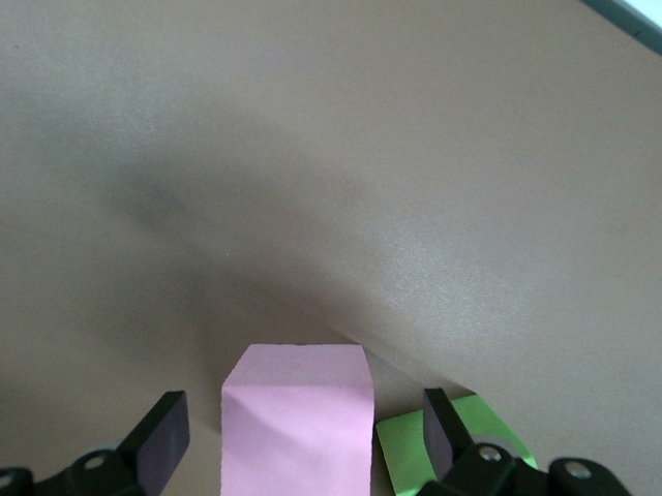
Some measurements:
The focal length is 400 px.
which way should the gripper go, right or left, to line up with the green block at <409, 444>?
right
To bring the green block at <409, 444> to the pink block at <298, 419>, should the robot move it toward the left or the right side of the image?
left
